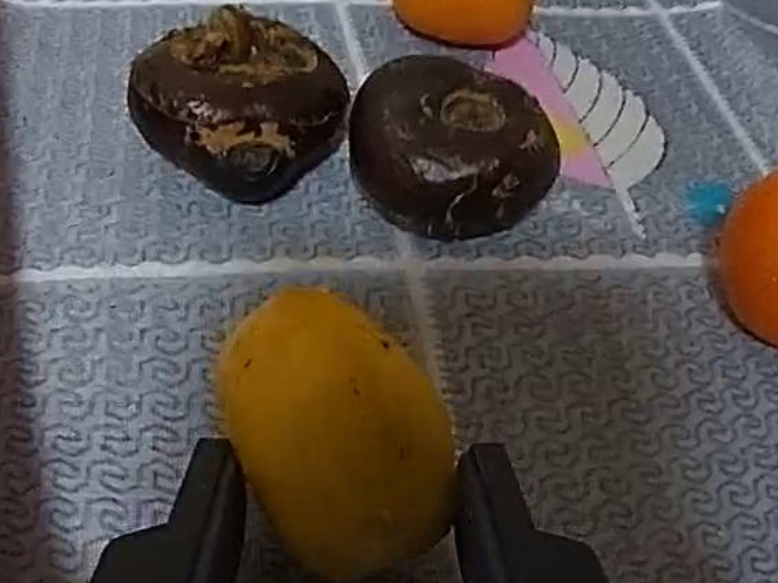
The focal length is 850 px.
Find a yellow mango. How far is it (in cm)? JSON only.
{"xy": [331, 426], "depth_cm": 10.4}
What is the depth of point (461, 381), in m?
0.154
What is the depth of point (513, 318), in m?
0.166
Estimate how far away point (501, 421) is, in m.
0.149
